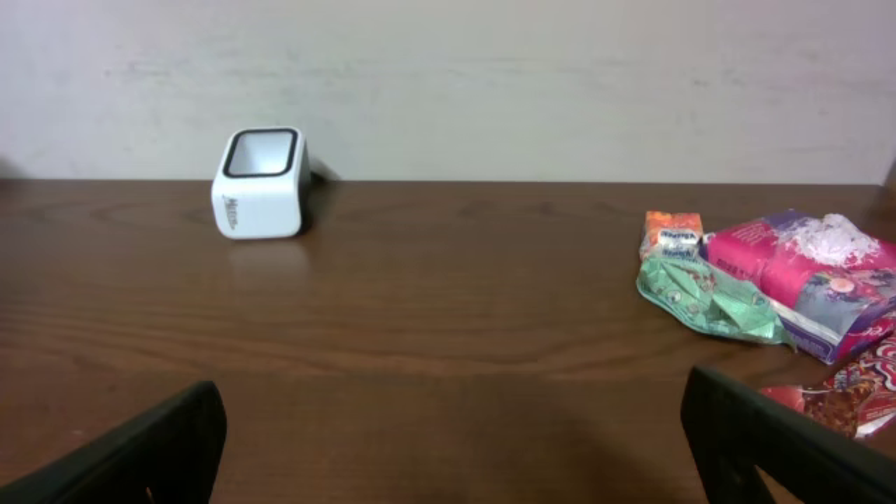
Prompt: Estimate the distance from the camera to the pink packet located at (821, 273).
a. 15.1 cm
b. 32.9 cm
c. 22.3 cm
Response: b.

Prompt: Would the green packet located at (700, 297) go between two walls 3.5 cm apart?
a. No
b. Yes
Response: a.

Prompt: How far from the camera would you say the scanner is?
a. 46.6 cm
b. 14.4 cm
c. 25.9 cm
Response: a.

